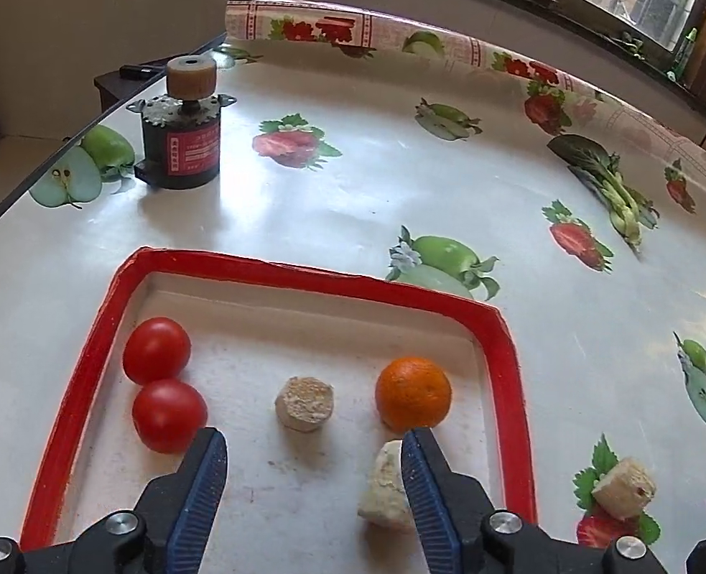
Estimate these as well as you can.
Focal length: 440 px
Is the spot at pixel (10, 173) nearer to the camera than the spot at pixel (20, 6), or the other way round?
Answer: Looks like the spot at pixel (20, 6).
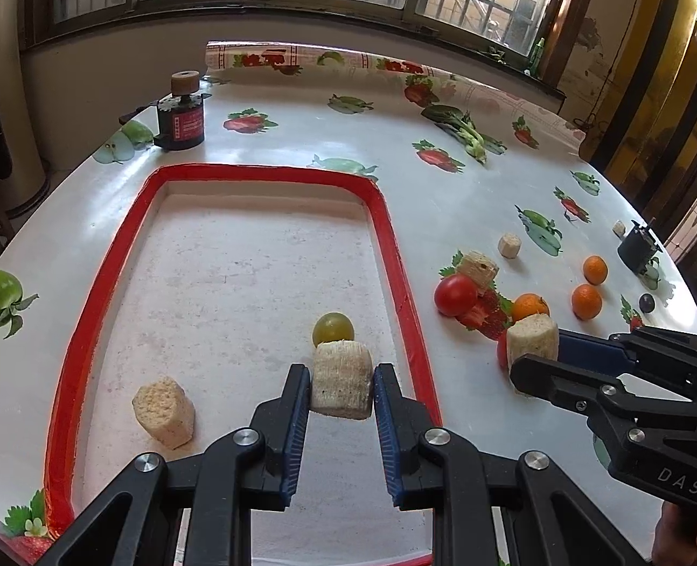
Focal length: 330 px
Is the spot at pixel (618, 258) nearer to the camera than the spot at pixel (161, 444), or the other way round?
Answer: Looks like the spot at pixel (161, 444).
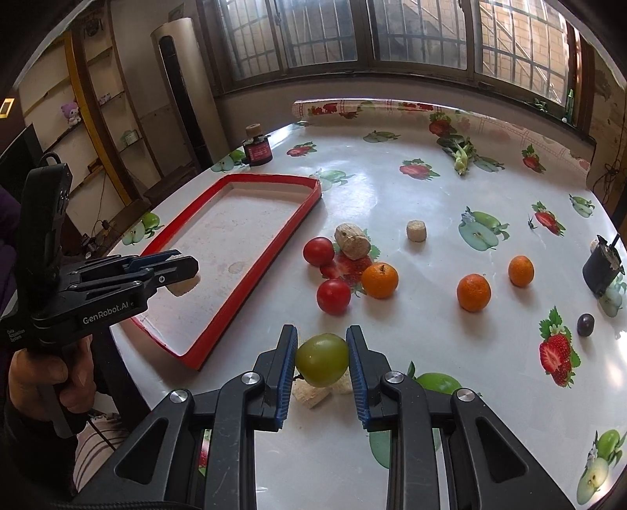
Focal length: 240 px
Is the spot at pixel (522, 243) nearer to the camera than the spot at pixel (153, 229), or the other way round?
Answer: Looks like the spot at pixel (522, 243).
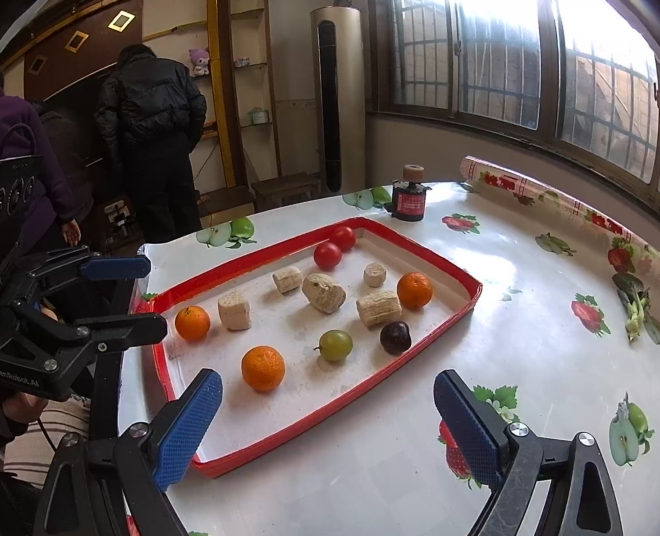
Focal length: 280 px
Is the spot at pixel (275, 476) nearer to the camera than the spot at pixel (187, 274), or the other way round?
Answer: Looks like the spot at pixel (275, 476).
